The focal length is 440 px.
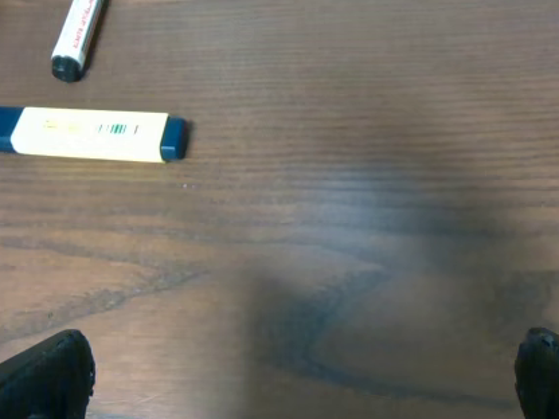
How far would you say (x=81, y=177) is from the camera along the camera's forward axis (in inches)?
8.82

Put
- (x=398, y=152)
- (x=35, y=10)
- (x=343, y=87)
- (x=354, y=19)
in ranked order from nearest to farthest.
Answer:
(x=398, y=152)
(x=343, y=87)
(x=354, y=19)
(x=35, y=10)

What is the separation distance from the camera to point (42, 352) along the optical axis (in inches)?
3.25

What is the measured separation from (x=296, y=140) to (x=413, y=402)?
132mm

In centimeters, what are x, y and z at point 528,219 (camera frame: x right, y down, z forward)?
(11.5, 0.5, 19.4)

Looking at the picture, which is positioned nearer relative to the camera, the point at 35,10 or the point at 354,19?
the point at 354,19

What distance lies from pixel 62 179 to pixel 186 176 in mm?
63

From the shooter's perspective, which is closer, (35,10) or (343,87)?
(343,87)

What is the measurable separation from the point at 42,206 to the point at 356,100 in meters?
0.168

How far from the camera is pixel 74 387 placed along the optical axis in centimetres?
9.2

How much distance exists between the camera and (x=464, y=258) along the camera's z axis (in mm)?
189

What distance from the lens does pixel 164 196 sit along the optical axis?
215 millimetres

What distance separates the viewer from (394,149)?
0.217m

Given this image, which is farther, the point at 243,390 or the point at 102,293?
the point at 102,293

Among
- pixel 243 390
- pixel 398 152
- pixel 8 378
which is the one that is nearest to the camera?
pixel 8 378

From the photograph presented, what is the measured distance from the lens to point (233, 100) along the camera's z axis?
0.239m

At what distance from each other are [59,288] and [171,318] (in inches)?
2.13

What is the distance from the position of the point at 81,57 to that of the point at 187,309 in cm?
16.1

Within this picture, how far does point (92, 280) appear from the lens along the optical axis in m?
0.199

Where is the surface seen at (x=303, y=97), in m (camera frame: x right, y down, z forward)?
(0.013, -0.061, 0.236)

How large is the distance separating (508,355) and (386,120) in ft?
0.408

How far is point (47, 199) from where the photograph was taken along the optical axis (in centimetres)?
22.0

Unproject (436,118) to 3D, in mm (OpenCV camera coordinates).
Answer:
(82, -48, 223)
